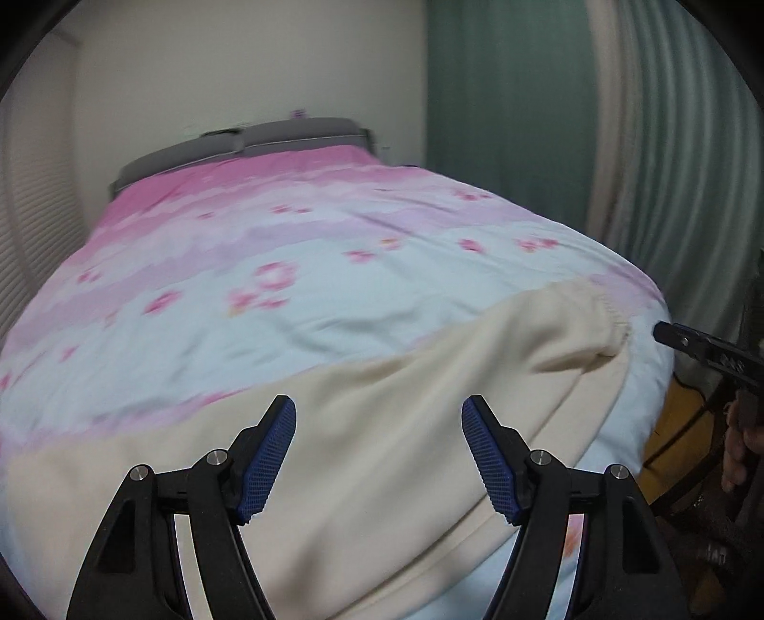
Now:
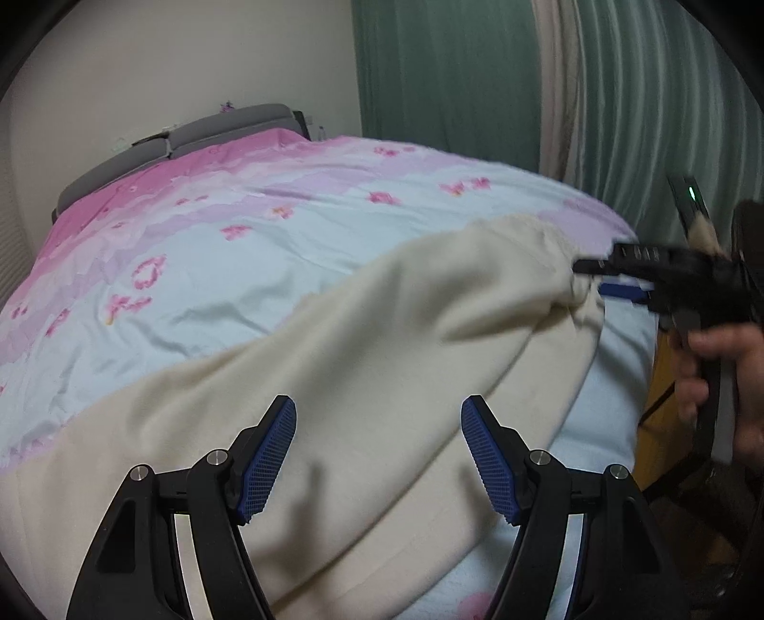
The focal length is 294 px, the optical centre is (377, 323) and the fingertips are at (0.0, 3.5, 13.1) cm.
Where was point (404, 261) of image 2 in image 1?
[514, 313]
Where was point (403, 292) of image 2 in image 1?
[515, 337]
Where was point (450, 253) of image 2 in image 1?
[542, 310]
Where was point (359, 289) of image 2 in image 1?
[487, 331]
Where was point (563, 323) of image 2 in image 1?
[603, 367]
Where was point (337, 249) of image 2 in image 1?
[449, 289]
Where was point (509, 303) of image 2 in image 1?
[571, 350]
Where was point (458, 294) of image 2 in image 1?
[543, 341]
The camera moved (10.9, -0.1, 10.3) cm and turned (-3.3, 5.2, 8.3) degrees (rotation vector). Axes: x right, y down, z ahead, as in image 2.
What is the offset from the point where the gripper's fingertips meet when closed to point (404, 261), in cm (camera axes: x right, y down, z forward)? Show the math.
In image 1: (514, 313)
Lens distortion: too large to triangulate
Estimated depth ≈ 23.4 cm
Right of the camera ≈ 2.1 cm
Down from the camera ≈ -5.1 cm
From the fingertips = (right, down, depth) - fingertips = (2.1, -5.1, 23.4) - (0.0, 3.5, 13.1) = (2.1, -8.6, 10.3) cm
Between the fingers? no
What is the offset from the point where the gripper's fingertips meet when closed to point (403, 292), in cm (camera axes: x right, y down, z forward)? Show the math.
In image 1: (515, 337)
Lens distortion: too large to triangulate
Estimated depth ≈ 22.5 cm
Right of the camera = (x - centre x) × depth / focal length = (403 - 377) × 22.5 / 294 = 2.0 cm
Down from the camera = (y - centre y) × depth / focal length = (292 - 323) × 22.5 / 294 = -2.4 cm
From the fingertips = (right, down, depth) - fingertips = (2.0, -2.4, 22.5) - (0.0, 3.5, 13.1) = (2.0, -5.9, 9.4) cm
Between the fingers? no
